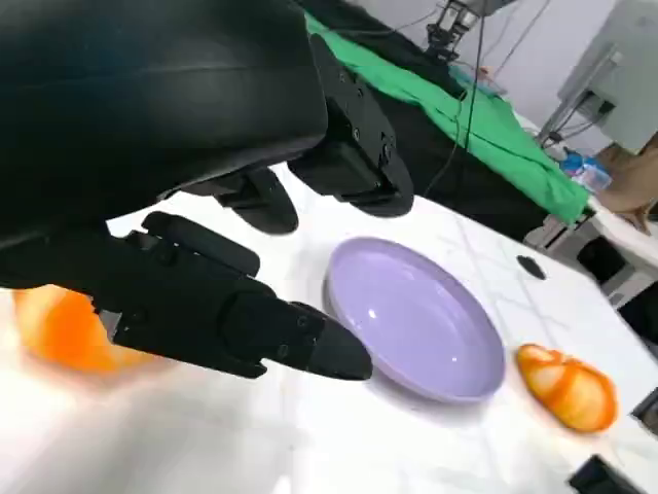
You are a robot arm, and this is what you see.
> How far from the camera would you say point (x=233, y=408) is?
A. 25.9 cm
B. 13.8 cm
A. 25.9 cm
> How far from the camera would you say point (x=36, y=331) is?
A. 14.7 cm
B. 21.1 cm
B. 21.1 cm
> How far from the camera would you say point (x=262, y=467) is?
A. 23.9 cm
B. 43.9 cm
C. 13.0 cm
A. 23.9 cm
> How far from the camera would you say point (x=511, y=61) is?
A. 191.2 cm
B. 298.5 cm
A. 191.2 cm
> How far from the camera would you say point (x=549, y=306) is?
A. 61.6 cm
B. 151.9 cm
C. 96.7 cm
A. 61.6 cm
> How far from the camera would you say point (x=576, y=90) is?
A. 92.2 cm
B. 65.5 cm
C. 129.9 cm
C. 129.9 cm
